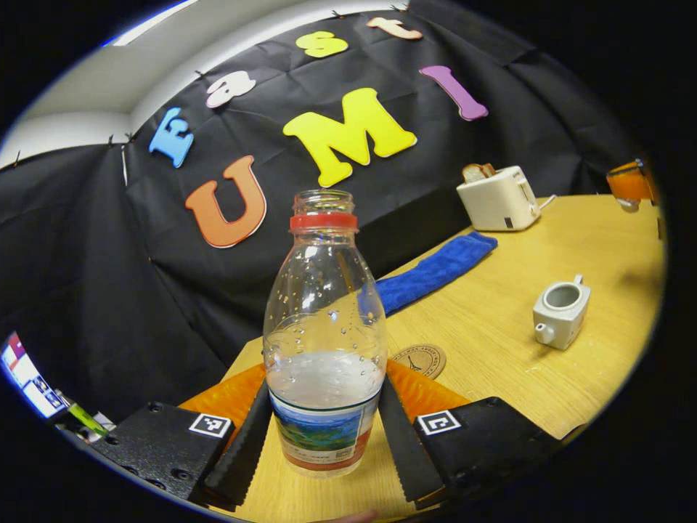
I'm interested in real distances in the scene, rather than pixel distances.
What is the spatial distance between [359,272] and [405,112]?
0.72 m

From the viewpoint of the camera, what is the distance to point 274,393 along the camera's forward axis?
0.08m

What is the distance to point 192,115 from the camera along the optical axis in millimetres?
592

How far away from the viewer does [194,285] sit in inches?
25.82

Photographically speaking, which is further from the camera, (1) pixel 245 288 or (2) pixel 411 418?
(1) pixel 245 288

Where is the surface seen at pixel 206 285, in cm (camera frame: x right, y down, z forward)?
(-46.3, 9.0, 65.5)

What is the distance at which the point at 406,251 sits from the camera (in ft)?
2.12

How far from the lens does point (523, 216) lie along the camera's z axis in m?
0.41

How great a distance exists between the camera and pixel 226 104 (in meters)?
0.58

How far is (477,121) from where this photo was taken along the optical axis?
556 mm

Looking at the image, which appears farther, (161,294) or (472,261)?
(161,294)

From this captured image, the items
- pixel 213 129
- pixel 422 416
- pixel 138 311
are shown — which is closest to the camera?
pixel 422 416

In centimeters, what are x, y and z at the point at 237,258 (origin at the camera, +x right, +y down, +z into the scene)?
(-33.1, -1.0, 64.0)

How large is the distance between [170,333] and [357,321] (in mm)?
802

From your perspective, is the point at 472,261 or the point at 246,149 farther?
the point at 246,149

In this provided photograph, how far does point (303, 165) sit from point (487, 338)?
63.1 centimetres

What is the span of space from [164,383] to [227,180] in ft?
2.57

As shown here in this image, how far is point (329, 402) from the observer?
0.08 m

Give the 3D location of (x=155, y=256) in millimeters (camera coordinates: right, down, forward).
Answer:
(-691, -24, 621)

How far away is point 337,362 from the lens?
3.24 inches

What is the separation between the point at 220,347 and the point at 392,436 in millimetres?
821

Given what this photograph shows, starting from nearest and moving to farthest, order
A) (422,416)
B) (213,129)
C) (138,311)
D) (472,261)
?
(422,416)
(472,261)
(138,311)
(213,129)

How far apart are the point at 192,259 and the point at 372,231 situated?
22.89 inches
